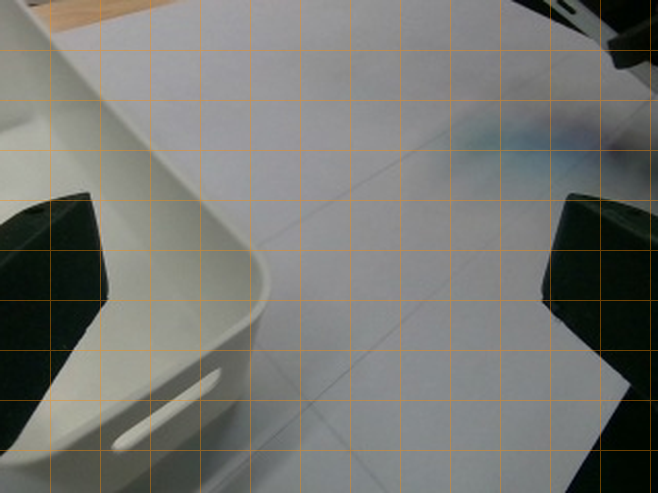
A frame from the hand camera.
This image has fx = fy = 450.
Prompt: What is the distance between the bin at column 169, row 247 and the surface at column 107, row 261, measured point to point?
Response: 48 millimetres

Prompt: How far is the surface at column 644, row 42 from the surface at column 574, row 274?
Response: 289 millimetres

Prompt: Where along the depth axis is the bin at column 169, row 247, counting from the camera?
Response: 228 millimetres

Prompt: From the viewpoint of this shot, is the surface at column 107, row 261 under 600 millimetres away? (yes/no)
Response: yes

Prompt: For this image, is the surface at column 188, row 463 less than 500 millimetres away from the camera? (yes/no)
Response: yes

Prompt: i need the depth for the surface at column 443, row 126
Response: 389 millimetres

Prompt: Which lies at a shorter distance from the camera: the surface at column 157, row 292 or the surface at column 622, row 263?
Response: the surface at column 622, row 263

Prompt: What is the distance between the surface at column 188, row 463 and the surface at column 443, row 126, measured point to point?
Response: 322 millimetres

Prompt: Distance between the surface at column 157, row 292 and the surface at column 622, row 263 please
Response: 219 millimetres

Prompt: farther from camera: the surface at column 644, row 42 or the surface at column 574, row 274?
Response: the surface at column 644, row 42

